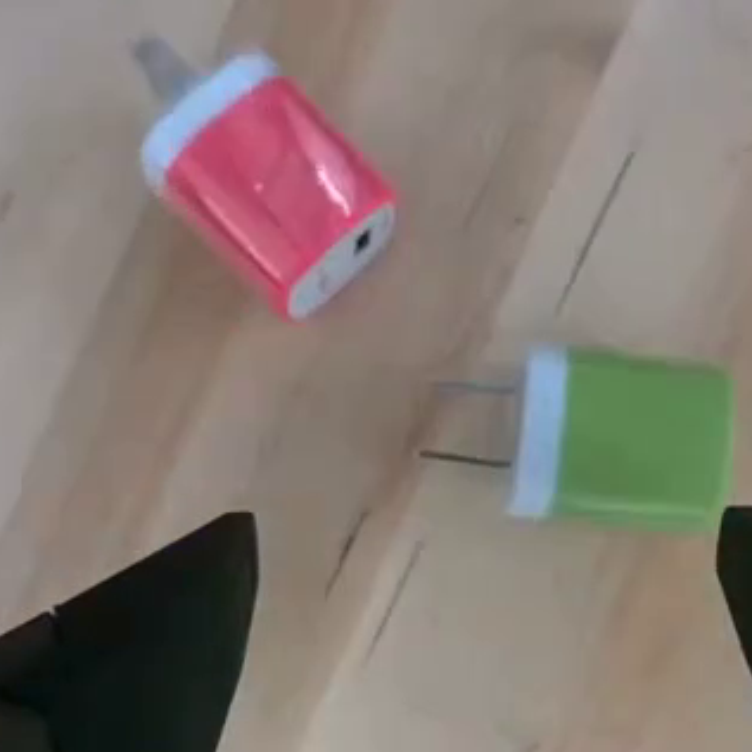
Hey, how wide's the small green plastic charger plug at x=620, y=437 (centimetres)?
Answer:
3.6
